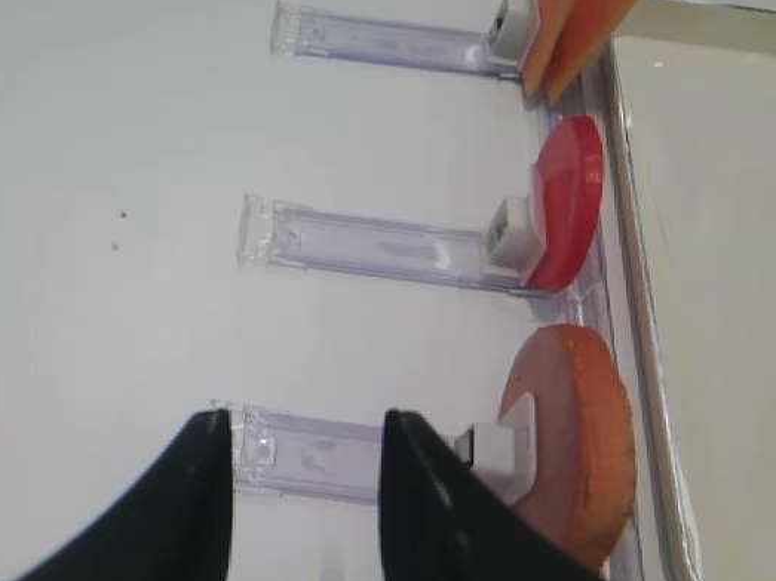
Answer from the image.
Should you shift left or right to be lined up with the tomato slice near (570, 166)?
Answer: Hmm, right.
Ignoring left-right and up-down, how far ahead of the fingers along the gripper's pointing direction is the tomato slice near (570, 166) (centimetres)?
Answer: Roughly 21 centimetres ahead of the tips.
